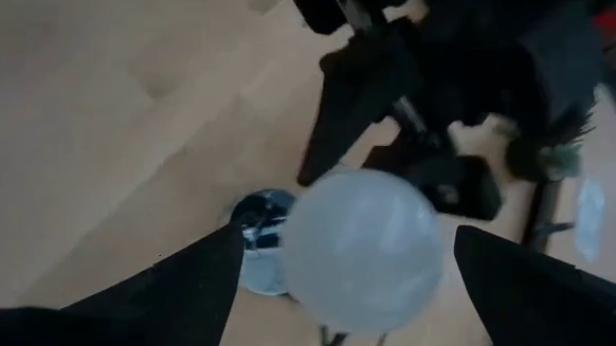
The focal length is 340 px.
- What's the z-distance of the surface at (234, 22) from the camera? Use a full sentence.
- In camera coordinates, the surface at (234, 22) has a depth of 0.359m.
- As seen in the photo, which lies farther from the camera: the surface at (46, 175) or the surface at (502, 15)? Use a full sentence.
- Of the surface at (46, 175) and the surface at (502, 15), the more remote from the camera is the surface at (46, 175).
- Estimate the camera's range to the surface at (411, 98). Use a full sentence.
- The estimated depth of the surface at (411, 98) from the camera is 0.198m.
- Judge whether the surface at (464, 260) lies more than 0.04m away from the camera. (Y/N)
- Y
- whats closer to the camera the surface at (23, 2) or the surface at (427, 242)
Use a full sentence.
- Of the surface at (23, 2) and the surface at (427, 242), the camera is closer to the surface at (427, 242).
